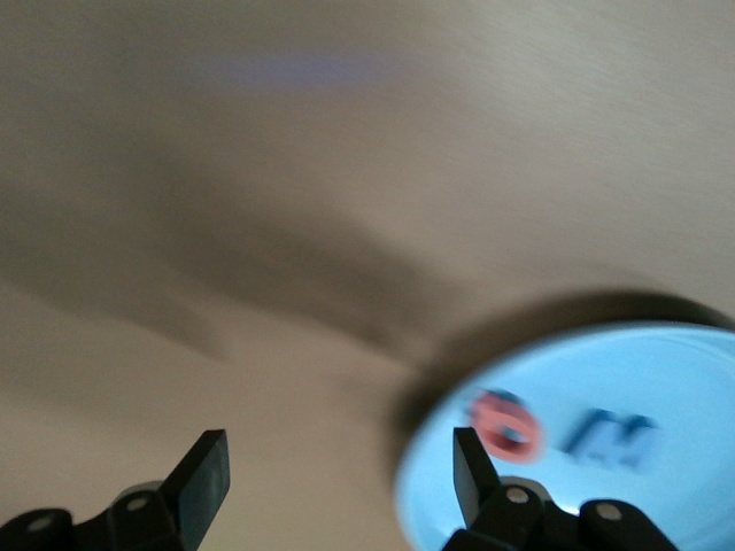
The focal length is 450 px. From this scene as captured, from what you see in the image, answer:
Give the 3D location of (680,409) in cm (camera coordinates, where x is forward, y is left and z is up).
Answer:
(20.5, -14.5, -6.2)

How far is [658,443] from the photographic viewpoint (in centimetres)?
21.6

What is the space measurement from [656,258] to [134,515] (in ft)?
0.633

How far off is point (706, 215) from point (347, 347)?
0.152 m

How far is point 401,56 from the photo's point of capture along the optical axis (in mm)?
145

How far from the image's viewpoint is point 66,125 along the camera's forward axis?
16.2 centimetres

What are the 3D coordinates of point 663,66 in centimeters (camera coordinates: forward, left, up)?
(14.3, -9.5, 6.9)

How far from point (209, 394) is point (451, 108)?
17.3 cm

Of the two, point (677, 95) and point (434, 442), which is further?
point (434, 442)

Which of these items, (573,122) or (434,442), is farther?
(434,442)

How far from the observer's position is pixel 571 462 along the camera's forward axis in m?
0.225

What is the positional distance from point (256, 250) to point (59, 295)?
0.096 m

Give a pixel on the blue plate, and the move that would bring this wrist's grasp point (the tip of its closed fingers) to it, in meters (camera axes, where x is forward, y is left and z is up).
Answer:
(688,366), offset (0.029, -0.150, 0.021)

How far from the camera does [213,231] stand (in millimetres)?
179

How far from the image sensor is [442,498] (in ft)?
0.773

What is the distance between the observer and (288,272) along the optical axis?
186mm

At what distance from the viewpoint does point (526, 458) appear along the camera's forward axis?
0.699 feet

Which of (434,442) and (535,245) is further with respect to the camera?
(434,442)
